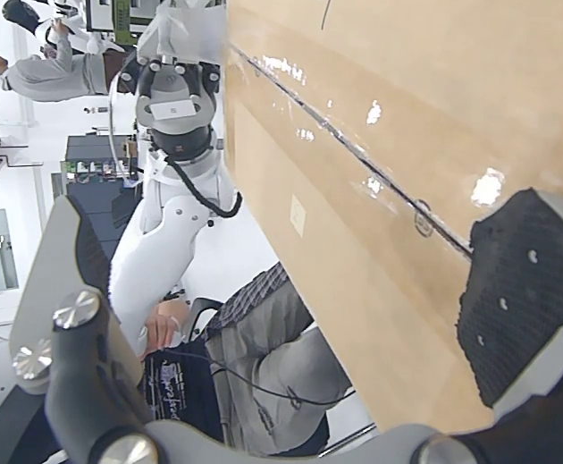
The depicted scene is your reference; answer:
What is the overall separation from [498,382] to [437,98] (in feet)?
0.270

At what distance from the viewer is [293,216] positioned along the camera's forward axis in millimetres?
254

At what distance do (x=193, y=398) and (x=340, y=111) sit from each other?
1.041 m

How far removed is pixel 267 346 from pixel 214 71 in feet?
2.749

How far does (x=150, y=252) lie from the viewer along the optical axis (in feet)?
1.674

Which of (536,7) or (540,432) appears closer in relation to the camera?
(540,432)

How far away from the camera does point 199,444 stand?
6.7 centimetres

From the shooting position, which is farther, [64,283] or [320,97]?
[320,97]

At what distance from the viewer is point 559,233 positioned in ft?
0.241

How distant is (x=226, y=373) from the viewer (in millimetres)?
1105

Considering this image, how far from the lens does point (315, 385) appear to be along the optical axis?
3.109 feet

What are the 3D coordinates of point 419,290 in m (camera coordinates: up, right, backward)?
(-0.021, 0.048, -0.153)

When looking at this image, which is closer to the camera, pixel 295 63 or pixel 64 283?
pixel 64 283

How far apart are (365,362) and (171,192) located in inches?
12.73

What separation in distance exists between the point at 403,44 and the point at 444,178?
4.8 cm

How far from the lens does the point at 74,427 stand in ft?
0.230

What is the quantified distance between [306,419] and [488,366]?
98.9 centimetres

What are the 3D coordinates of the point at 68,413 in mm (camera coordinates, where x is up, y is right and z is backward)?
(-28, -34, -72)

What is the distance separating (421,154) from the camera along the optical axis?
0.137 metres

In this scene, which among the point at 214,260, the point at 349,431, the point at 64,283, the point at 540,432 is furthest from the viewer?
the point at 214,260

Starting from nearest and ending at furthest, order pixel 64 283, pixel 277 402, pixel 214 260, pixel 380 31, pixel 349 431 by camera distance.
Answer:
pixel 64 283 → pixel 380 31 → pixel 277 402 → pixel 349 431 → pixel 214 260

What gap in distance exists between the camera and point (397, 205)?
0.160m

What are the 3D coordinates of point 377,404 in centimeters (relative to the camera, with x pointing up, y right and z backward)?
(-7.9, 4.3, -20.4)
